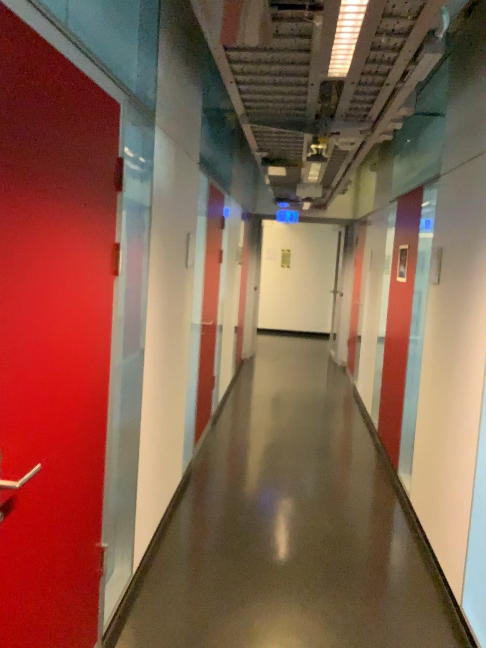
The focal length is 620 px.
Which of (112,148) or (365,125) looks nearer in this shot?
(112,148)

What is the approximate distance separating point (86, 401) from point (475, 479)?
1.67 m

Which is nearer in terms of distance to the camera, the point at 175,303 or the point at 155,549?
the point at 155,549

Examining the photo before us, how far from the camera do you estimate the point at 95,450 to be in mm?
2234

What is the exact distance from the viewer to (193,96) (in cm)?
331

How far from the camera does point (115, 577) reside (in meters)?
2.84

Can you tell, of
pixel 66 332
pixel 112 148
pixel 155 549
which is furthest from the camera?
pixel 155 549

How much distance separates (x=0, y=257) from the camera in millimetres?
1341

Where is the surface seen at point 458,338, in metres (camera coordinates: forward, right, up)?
(3.04, 1.06, -0.07)

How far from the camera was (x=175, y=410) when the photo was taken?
150 inches

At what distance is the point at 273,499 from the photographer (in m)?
4.06

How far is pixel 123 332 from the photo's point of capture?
2.76m

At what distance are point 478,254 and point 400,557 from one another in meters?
1.71

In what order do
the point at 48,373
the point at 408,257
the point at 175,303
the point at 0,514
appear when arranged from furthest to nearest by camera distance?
1. the point at 408,257
2. the point at 175,303
3. the point at 48,373
4. the point at 0,514

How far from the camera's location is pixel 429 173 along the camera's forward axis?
3.91 metres

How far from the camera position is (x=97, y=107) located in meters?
1.93

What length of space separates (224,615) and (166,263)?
5.60 ft

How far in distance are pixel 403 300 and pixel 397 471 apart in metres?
1.26

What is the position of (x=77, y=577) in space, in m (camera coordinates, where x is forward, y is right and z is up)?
(2.11, -0.55, -0.85)

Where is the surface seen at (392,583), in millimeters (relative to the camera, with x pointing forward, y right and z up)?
(3121, 743, -1294)

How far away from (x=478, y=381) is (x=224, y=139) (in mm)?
2441

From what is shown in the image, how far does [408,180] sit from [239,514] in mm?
2650

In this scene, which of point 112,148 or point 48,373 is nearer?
point 48,373
